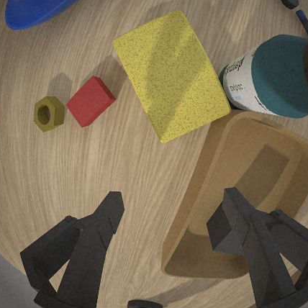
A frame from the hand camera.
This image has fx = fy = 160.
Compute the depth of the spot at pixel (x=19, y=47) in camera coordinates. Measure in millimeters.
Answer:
128 millimeters.
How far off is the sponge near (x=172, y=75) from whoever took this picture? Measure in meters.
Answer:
0.099 meters.
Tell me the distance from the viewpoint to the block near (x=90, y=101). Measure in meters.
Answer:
0.126 meters.
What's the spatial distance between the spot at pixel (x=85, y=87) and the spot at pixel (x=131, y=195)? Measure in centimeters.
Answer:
11.7 centimeters.
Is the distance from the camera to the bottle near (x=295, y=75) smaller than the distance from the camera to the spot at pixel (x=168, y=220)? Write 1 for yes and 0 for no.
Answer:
1
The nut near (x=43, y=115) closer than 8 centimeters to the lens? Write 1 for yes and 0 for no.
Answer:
0
